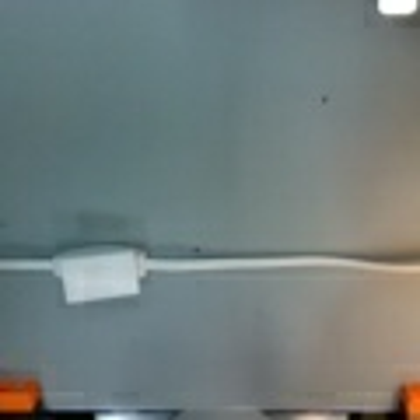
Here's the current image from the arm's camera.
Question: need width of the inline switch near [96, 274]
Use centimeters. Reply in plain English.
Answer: Maybe 3.3 cm.

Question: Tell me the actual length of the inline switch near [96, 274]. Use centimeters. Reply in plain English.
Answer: Probably 5.0 cm.

